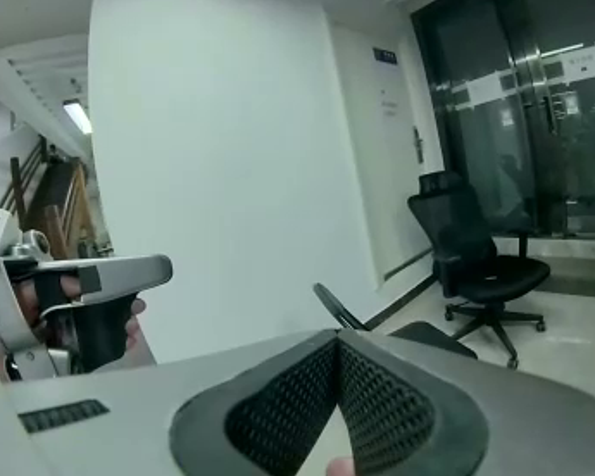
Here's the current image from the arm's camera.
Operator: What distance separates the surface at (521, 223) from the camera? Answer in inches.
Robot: 72.3 in
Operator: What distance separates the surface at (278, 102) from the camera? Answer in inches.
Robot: 53.4 in
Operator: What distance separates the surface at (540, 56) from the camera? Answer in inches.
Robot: 46.6 in
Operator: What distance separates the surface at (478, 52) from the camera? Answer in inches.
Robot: 63.0 in
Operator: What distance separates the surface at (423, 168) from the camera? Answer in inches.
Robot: 83.3 in
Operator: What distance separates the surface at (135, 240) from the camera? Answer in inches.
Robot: 43.3 in
